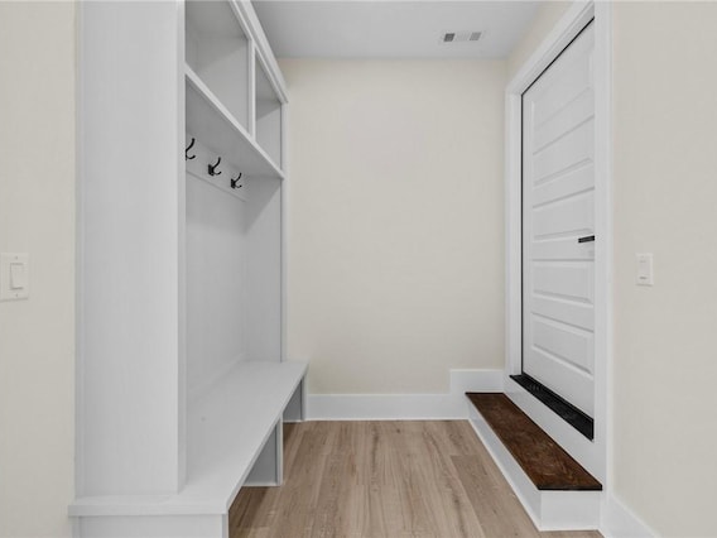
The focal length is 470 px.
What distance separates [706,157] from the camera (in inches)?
51.2

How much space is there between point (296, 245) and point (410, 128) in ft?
3.61

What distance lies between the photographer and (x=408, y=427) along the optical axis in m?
2.97

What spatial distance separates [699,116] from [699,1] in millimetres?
336

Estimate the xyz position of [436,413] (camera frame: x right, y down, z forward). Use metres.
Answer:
(0.52, 0.97, 3.12)

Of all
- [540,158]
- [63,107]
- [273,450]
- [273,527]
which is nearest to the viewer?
[63,107]

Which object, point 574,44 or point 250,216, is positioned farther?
point 250,216

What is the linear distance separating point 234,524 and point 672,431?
1.63 m

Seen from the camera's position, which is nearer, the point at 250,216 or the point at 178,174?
the point at 178,174

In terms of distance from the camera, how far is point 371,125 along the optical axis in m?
3.12

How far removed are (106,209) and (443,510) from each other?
171 cm

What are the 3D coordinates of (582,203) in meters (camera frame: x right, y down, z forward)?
(1.05, -0.30, 2.16)

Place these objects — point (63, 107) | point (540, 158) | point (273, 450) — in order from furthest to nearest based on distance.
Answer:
point (540, 158) → point (273, 450) → point (63, 107)

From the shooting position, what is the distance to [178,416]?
1393mm

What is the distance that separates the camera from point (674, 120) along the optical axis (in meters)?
1.42

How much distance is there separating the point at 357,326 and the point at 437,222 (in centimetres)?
88

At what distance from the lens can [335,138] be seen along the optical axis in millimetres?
3125

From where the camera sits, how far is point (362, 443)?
269 centimetres

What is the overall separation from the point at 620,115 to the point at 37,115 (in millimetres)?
1853

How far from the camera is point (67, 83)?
4.30 feet

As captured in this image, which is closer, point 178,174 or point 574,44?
point 178,174

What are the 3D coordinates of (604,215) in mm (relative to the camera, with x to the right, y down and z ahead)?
(954, -208, 1788)

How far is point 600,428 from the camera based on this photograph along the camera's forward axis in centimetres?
181
